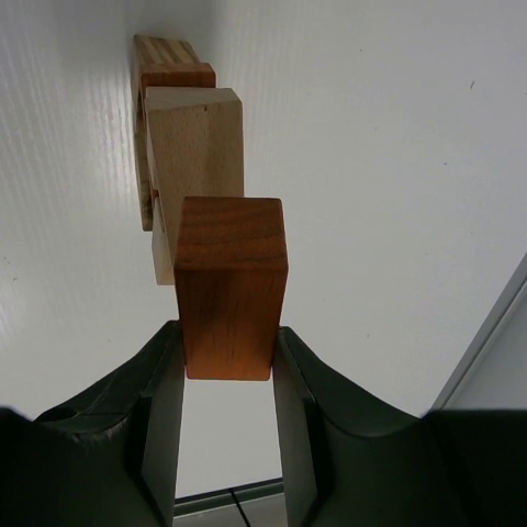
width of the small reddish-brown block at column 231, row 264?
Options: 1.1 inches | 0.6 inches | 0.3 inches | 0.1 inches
1.1 inches

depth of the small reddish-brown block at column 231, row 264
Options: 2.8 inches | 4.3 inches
4.3 inches

